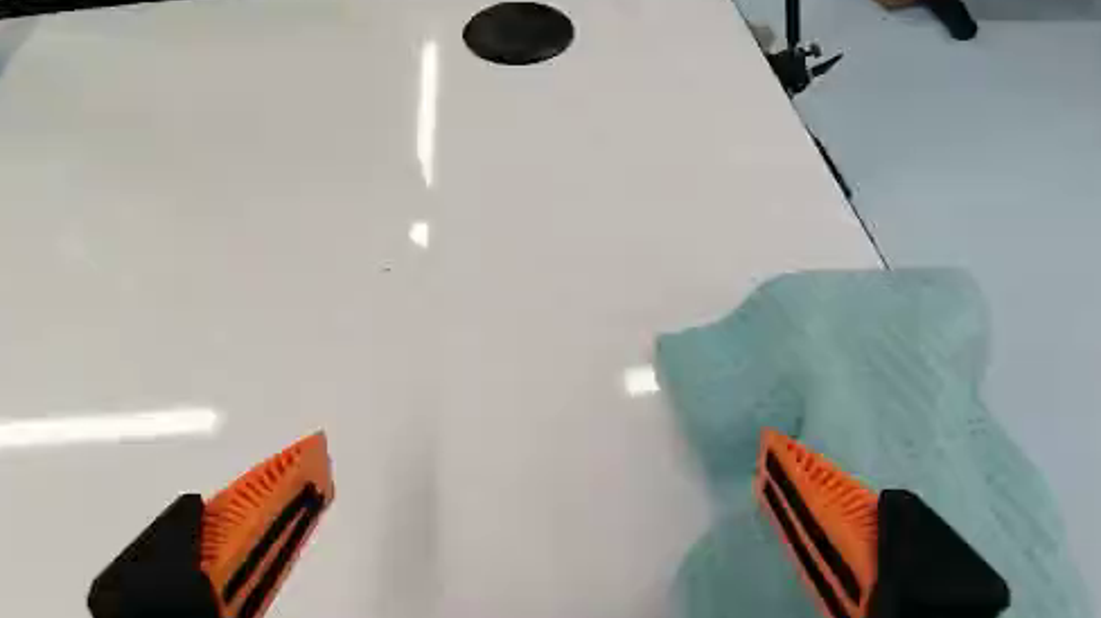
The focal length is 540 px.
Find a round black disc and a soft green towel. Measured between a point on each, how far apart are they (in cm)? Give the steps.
Round black disc: pixel (520, 32), depth ~ 43.6 cm
Soft green towel: pixel (860, 364), depth ~ 22.3 cm
Offset in the image plane ~ 29.5 cm
Depth offset = 43.6 - 22.3 = 21.3 cm
Straight-line distance = sqrt(offset in the image plane**2 + depth offset**2) = sqrt(29.5**2 + 21.3**2) = 36.4 cm
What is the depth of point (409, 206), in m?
0.334
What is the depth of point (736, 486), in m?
0.240
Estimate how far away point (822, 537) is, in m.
0.138
